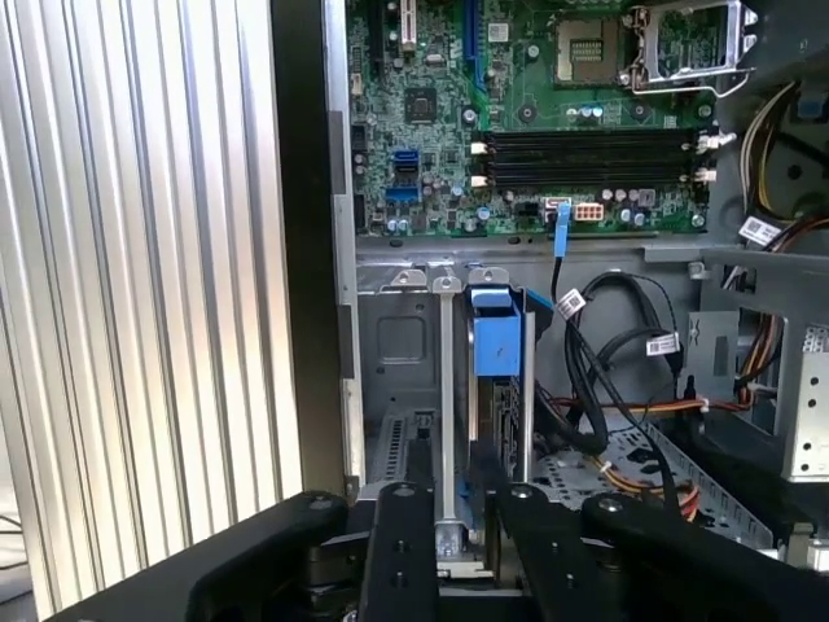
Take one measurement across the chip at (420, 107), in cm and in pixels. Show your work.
Physical size: about 2.3 cm
Edges: (420, 87), (420, 123)
Apparent size = 123 - 87 = 36 px
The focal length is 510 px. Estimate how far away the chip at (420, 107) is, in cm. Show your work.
Distance = focal length * physical size / apparent size = 510 * 2.3 / 36 = 32.6 cm
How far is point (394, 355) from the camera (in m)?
0.386
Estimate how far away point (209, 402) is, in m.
0.400
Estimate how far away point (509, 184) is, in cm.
34.4
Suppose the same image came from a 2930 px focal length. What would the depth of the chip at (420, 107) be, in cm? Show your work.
Distance = focal length * physical size / apparent size = 2930 * 2.3 / 36 = 187.2 cm
